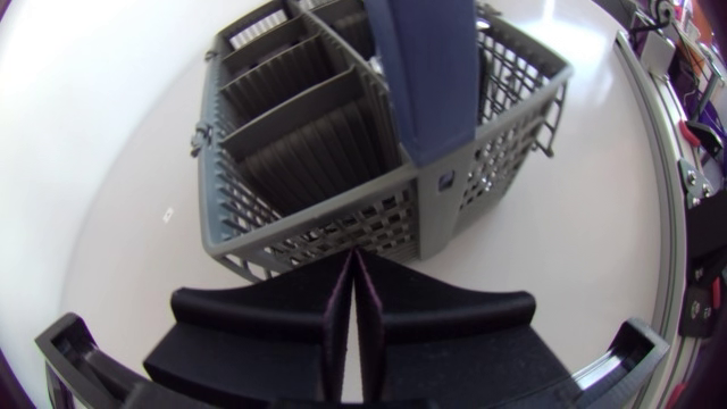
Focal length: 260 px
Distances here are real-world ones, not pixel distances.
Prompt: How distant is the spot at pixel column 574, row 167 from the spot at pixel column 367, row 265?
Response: 0.203 m

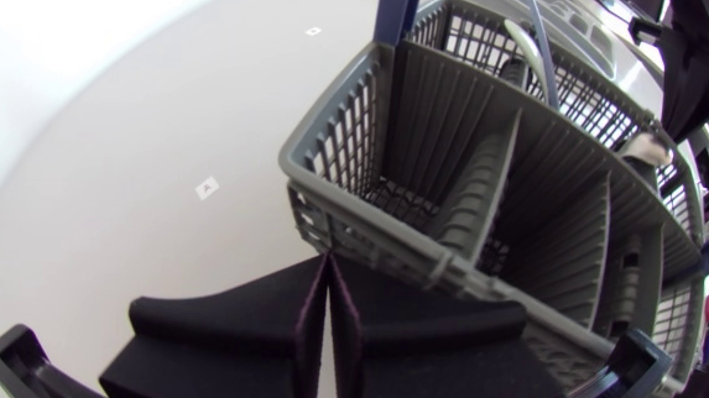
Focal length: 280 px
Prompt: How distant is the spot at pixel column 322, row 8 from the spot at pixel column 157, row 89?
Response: 0.253 m

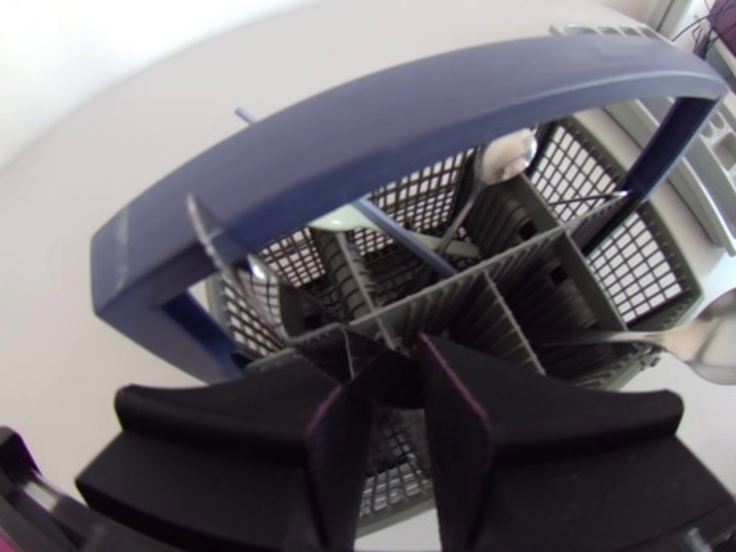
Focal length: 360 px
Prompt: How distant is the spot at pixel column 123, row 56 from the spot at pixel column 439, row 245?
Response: 0.547 m

